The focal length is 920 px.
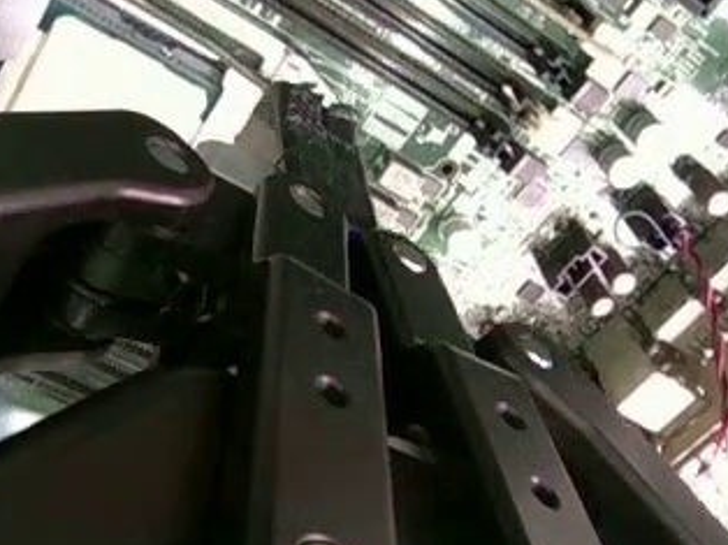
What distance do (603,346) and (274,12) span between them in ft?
0.42

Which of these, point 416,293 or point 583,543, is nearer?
point 583,543

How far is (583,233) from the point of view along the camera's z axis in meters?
0.25

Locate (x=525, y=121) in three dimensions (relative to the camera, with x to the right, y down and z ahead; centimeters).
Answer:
(3.5, -3.4, 21.6)

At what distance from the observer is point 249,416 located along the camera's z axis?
8.3 cm

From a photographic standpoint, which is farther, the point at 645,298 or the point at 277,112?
the point at 645,298

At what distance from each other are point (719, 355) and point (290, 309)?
15.1 cm

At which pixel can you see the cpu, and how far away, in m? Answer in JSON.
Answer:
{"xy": [114, 68], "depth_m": 0.205}

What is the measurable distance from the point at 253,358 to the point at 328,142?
0.07m

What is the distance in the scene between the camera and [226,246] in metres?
0.12

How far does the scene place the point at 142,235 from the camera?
0.364 ft

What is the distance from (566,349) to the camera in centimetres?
26.8

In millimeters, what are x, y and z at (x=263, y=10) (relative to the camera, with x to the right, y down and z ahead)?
(-23, -59, 210)

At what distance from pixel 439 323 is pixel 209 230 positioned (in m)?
0.03

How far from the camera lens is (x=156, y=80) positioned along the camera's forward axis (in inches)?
8.19

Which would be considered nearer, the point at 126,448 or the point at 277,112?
the point at 126,448

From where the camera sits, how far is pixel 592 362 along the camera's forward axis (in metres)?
0.26

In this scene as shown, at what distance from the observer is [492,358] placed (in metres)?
0.13
